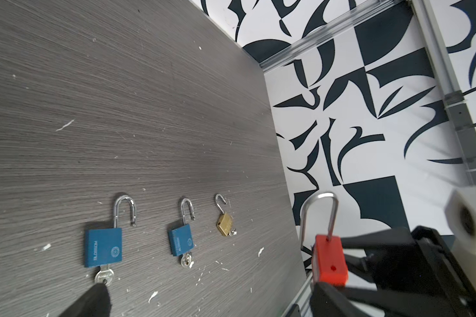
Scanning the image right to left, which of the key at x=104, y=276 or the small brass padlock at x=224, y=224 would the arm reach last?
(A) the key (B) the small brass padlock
(A)
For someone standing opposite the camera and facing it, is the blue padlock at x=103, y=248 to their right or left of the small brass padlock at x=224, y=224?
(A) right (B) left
(A)
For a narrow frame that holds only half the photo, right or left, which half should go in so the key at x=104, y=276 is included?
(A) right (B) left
(B)
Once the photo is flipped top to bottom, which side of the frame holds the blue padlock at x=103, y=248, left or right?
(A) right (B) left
(B)
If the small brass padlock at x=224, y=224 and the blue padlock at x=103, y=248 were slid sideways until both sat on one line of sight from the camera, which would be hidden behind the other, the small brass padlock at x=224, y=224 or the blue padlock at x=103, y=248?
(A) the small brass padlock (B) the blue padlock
(A)
